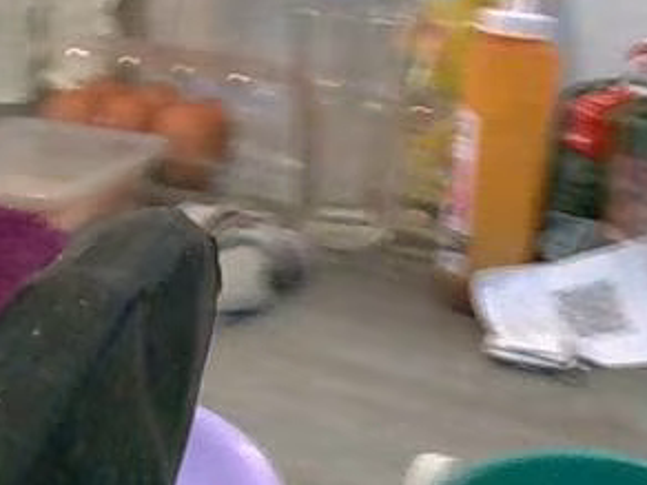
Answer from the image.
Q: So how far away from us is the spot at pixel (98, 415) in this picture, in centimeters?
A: ~6.9 centimeters
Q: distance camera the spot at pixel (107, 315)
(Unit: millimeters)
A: ~73 millimeters
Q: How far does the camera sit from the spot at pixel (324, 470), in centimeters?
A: ~34.5 centimeters
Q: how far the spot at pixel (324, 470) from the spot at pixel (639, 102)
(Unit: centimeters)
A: ~27.1 centimeters
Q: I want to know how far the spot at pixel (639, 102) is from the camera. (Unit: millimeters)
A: ~477 millimeters
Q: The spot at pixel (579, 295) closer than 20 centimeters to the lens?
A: No
